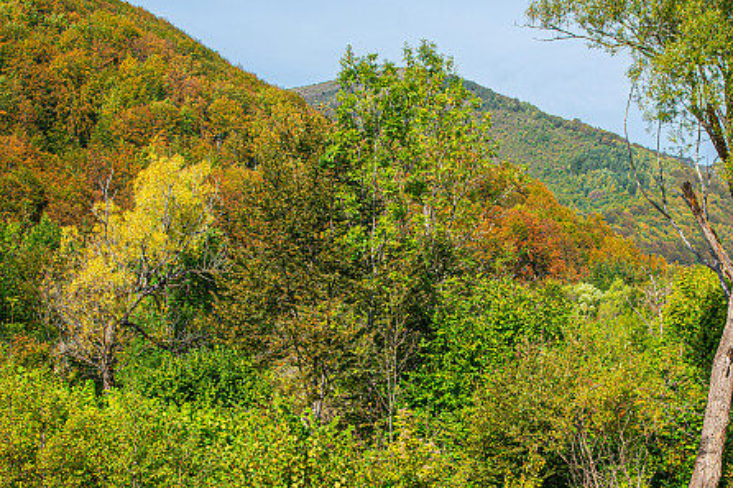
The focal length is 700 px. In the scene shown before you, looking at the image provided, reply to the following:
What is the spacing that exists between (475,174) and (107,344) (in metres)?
13.4

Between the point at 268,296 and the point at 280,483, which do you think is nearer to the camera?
the point at 280,483

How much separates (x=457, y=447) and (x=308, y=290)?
17.2ft

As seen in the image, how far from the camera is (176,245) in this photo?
28.2 metres

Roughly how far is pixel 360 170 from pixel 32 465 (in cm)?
1010

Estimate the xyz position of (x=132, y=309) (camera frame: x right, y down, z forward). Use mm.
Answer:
(-7791, 2266, 25111)

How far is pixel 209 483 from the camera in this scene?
9.29 metres

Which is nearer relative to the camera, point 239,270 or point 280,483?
point 280,483

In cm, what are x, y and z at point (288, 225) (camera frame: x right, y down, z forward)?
(-208, -48, 2002)

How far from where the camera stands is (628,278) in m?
71.1

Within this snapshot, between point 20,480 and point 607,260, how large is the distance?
237 feet

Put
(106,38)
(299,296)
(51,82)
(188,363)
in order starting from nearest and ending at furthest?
(299,296) → (188,363) → (51,82) → (106,38)

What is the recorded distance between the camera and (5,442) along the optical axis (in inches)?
408

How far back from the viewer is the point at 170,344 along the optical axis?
2620cm

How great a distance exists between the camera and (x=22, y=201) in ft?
148

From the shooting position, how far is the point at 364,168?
17.7m

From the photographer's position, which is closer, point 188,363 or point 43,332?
point 188,363

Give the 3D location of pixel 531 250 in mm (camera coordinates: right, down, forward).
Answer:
(14318, 573, 59589)

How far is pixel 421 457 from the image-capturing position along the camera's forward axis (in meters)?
9.95

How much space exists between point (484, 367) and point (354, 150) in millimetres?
6818

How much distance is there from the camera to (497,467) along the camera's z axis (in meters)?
11.4

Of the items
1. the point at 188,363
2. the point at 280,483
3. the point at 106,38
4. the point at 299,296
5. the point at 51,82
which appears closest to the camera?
the point at 280,483

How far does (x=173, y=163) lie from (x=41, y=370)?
55.3 ft
